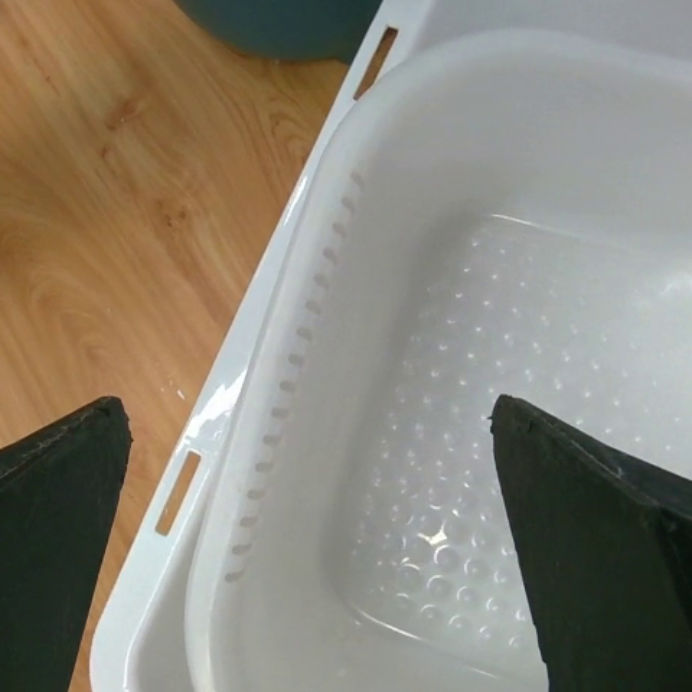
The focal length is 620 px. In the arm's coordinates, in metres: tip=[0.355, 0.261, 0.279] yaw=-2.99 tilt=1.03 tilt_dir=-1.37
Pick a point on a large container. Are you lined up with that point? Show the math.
Large container: pixel (611, 238)
Where the gripper would land if it went straight down: (340, 427)
Error right in the picture ≈ 0.171 m
Error up in the picture ≈ 0.115 m
Picture right, in the arm's axes = (cos(yaw), sin(yaw)) = (cos(-2.99), sin(-2.99)) = (-0.989, -0.151)
Picture up, in the arm's axes = (-sin(yaw), cos(yaw)) = (0.151, -0.989)
Move = error right × picture right + error up × picture up = 0.171 × (-0.989, -0.151) + 0.115 × (0.151, -0.989) = (-0.152, -0.140) m
Goal = tip + move = (0.355, 0.261) + (-0.152, -0.140) = (0.203, 0.121) m
Distance to move = √((-0.152)² + (-0.140)²) = 0.207 m
Lined up (within 0.02 m)? 0.207 ≥ 0.02, so no
